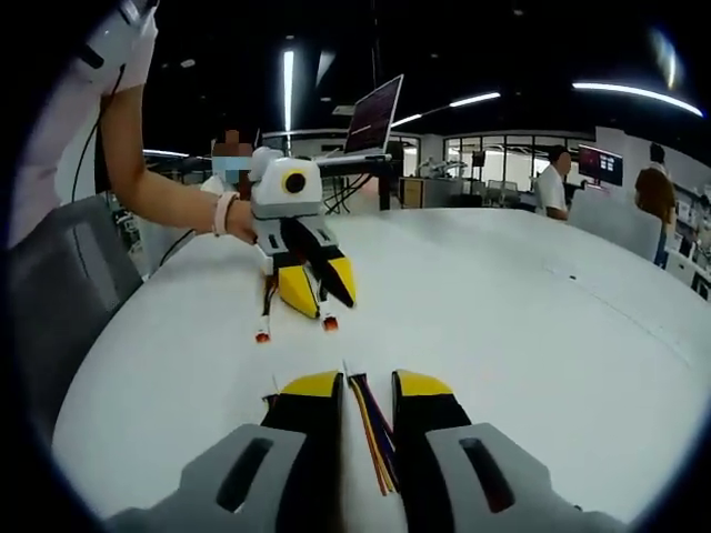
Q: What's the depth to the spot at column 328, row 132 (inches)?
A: about 215.3 inches
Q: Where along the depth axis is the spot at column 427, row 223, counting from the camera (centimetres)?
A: about 51.1 centimetres
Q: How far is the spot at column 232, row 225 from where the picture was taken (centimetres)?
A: about 27.7 centimetres
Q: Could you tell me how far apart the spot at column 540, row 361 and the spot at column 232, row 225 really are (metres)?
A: about 0.361 metres
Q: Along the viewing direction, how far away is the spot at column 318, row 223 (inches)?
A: about 10.4 inches
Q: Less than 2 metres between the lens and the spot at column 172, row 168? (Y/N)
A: N
